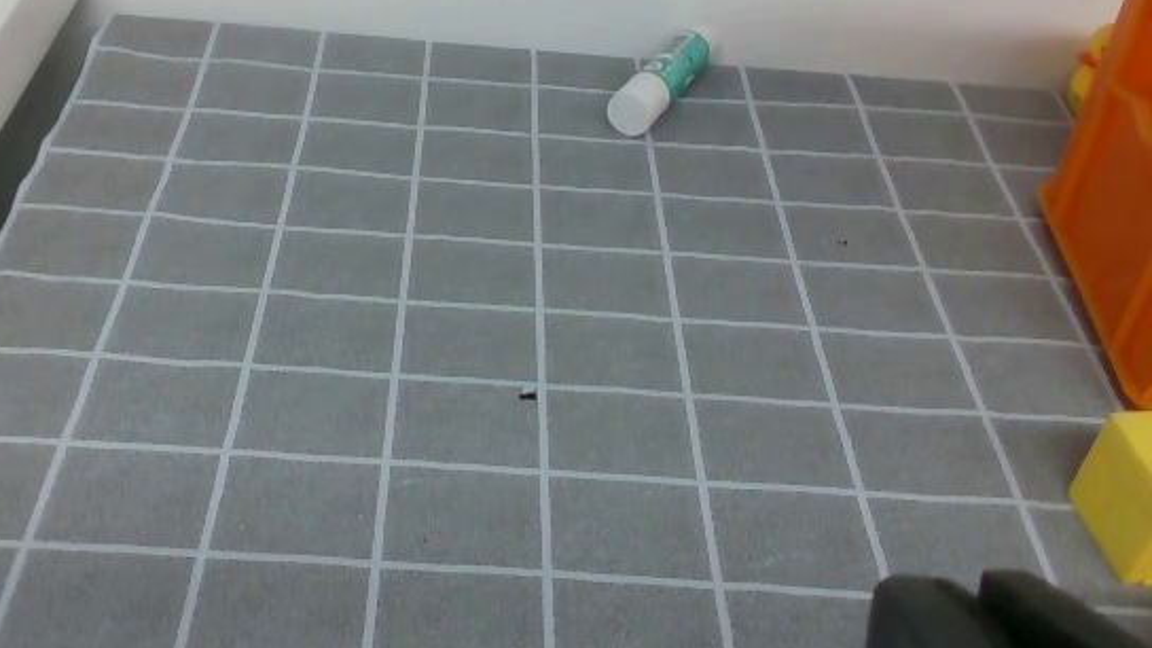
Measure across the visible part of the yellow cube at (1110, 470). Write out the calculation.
True size ≈ 4.2 cm
Endpoints: (1110, 418), (1110, 564)
Apparent size = 564 - 418 = 146 px
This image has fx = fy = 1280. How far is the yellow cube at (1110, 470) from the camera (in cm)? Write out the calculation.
Depth = focal length · true size / apparent size = 1280 · 4.2 / 146 = 36.8 cm
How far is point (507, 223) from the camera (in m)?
0.466
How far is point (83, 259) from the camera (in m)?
0.427
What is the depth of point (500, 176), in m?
0.488
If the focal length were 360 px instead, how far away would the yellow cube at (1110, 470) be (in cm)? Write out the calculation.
Depth = focal length · true size / apparent size = 360 · 4.2 / 146 = 10.4 cm
